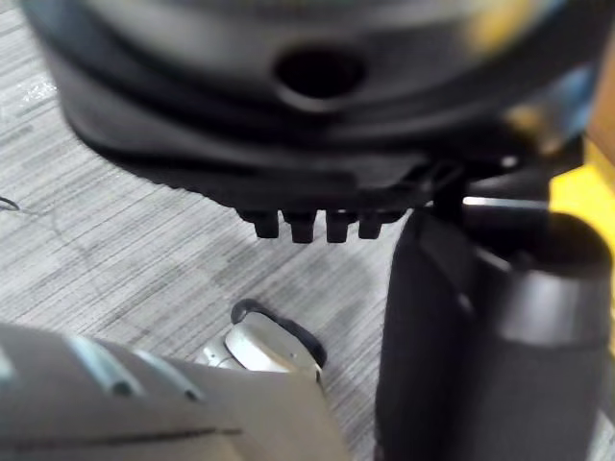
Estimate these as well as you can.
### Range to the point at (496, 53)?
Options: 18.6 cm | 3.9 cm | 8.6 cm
3.9 cm

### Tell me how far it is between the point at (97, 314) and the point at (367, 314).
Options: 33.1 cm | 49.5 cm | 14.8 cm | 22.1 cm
49.5 cm

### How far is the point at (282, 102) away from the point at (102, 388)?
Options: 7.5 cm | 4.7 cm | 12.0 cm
7.5 cm

